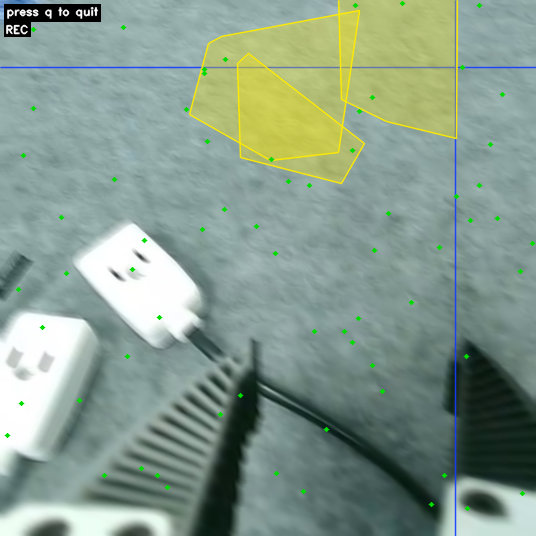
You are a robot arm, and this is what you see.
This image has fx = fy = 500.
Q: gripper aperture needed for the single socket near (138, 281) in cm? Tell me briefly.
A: The single socket near (138, 281) is roughly 3.0cm across.
